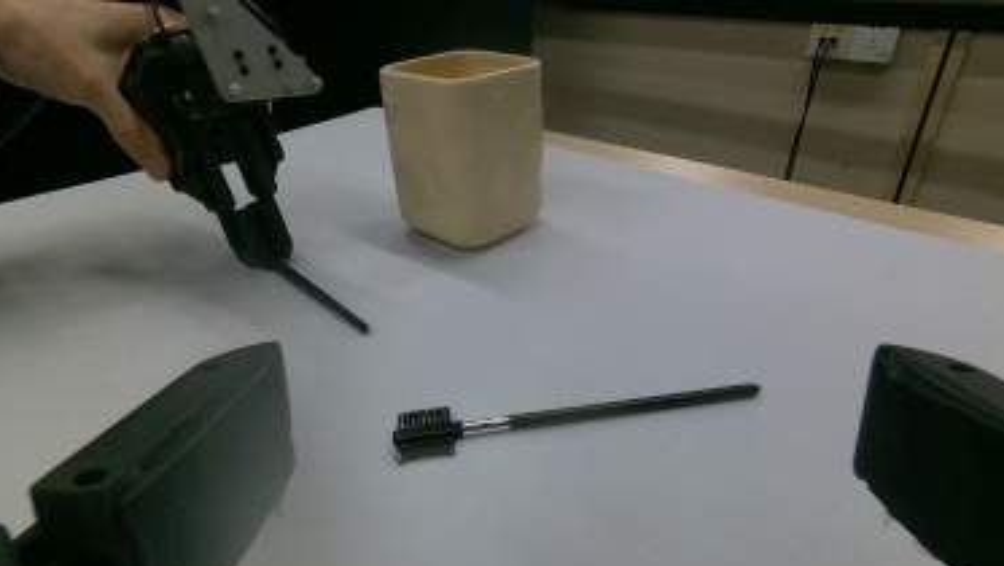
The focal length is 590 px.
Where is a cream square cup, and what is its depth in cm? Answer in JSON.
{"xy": [461, 98], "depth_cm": 33.2}
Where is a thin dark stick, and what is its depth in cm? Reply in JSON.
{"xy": [292, 276], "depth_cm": 36.6}
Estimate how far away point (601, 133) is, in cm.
167.7
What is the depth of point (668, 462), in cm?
23.3
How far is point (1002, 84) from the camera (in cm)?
113.4
